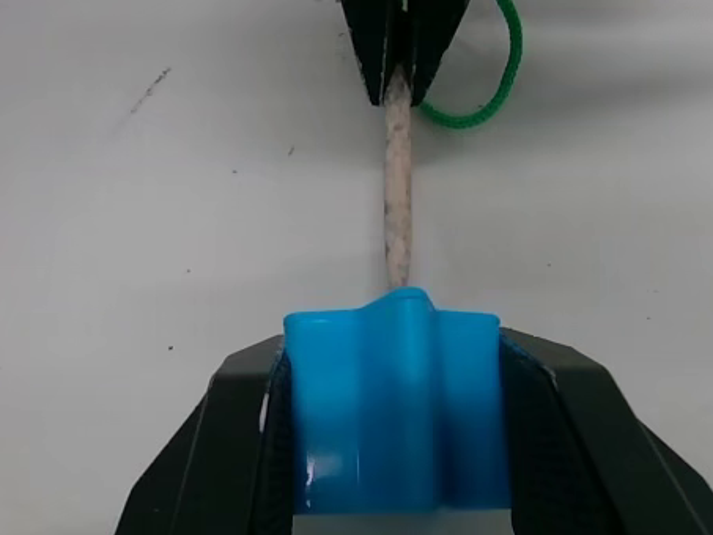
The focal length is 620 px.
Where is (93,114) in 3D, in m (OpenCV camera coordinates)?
(-0.055, -0.032, 0.129)

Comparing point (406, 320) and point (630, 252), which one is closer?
point (406, 320)

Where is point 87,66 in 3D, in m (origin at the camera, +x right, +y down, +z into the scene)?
(-0.058, -0.043, 0.134)

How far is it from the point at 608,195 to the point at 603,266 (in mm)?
16

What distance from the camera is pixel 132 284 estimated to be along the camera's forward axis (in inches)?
4.45

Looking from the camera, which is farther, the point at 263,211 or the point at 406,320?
the point at 263,211

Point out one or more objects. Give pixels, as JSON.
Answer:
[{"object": "green cord", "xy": [515, 46]}]

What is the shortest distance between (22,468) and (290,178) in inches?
2.78

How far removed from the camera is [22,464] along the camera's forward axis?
0.098 m

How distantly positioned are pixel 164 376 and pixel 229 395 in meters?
0.039

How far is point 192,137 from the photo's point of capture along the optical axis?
0.416 ft

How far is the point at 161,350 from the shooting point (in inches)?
4.25

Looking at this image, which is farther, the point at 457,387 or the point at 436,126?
the point at 436,126

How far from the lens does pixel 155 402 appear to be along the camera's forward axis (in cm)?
10.4

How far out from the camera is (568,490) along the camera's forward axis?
0.216 feet

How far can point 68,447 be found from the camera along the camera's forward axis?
0.100 meters

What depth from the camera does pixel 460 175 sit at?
12.3cm

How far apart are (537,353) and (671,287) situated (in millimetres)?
52
